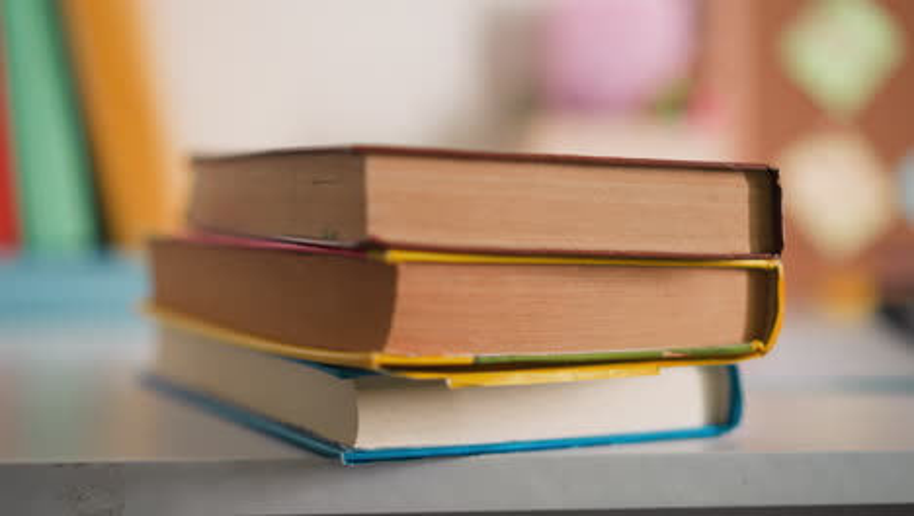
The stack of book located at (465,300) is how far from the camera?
511mm
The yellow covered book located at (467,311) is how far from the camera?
512mm
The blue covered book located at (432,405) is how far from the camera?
525mm
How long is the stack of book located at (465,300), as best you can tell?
197mm
